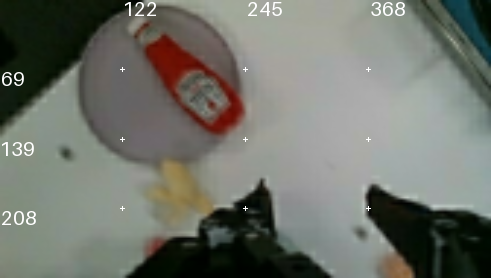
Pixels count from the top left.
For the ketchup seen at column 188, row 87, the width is 2.3 in.
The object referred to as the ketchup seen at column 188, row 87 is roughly 8.8 in long.
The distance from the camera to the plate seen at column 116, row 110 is 21.4 in.
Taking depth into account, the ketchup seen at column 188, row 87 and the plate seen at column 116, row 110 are 4.8 in apart.
